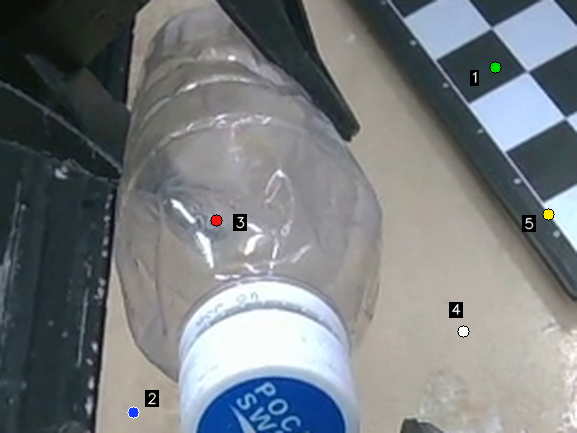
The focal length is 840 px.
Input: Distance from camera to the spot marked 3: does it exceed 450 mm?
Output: no
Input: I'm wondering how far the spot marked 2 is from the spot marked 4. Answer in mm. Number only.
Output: 177
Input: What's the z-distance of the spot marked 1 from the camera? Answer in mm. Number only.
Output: 467
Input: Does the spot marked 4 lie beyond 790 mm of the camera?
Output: no
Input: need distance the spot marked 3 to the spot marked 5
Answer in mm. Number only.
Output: 273
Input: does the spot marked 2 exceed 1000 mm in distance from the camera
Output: no
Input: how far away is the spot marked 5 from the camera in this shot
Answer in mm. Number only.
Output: 420
